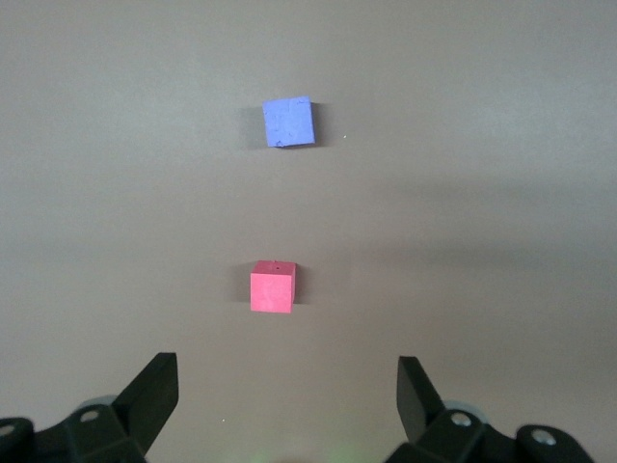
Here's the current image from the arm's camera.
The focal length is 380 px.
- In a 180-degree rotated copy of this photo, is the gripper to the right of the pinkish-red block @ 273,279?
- no
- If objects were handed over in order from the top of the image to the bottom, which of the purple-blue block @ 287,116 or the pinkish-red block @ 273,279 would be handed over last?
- the pinkish-red block
